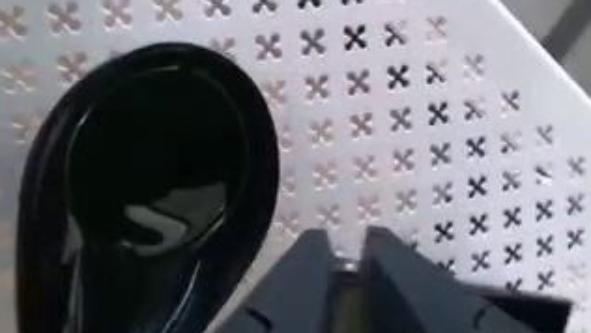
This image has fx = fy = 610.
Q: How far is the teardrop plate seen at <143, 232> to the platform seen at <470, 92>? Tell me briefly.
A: Close to 0.096 metres.
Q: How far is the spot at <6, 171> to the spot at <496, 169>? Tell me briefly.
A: Close to 0.128 metres.
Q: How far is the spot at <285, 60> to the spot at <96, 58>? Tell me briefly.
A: Close to 0.045 metres.
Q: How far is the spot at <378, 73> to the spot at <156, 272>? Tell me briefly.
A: Close to 0.075 metres.
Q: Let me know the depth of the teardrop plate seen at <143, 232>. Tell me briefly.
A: 0.124 metres from the camera.
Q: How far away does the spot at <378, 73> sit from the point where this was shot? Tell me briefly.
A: 0.157 metres.
